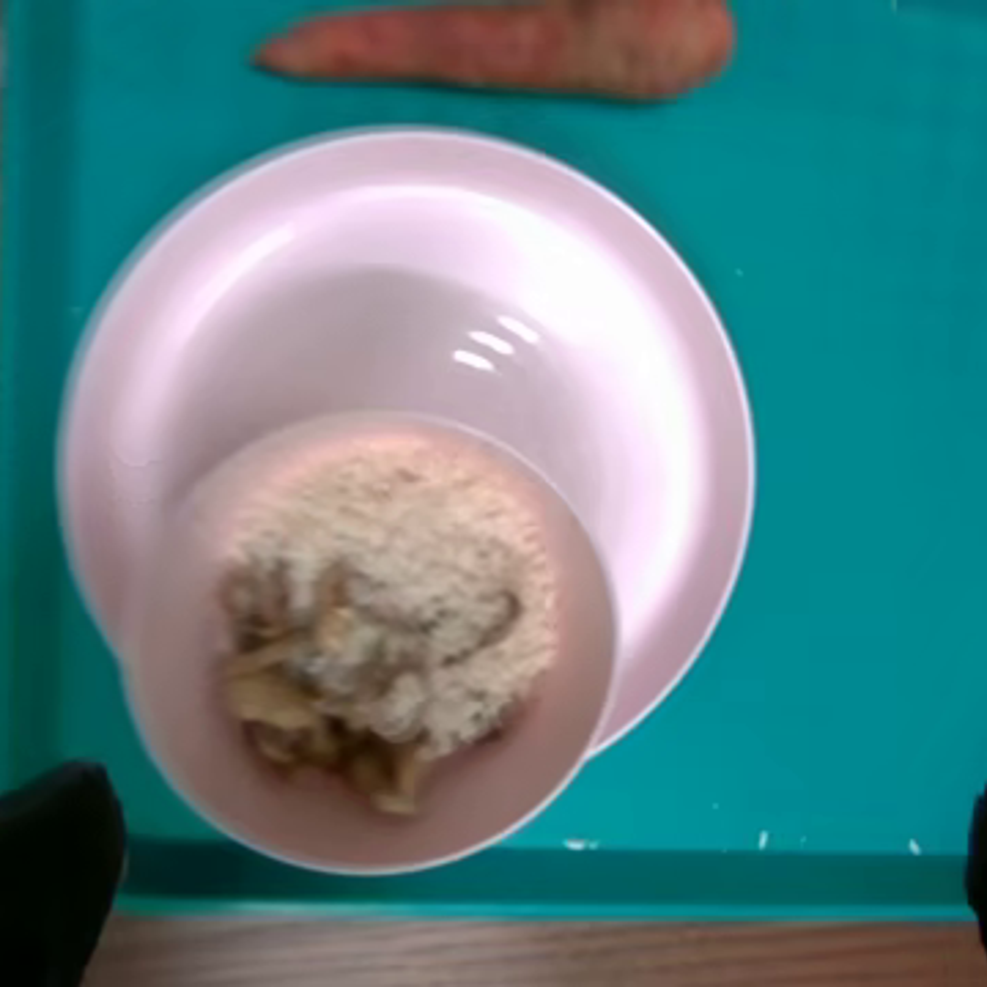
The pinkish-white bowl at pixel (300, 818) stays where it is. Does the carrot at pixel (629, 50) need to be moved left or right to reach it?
left
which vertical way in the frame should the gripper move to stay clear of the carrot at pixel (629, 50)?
down
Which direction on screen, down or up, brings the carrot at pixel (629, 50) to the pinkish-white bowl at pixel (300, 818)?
down
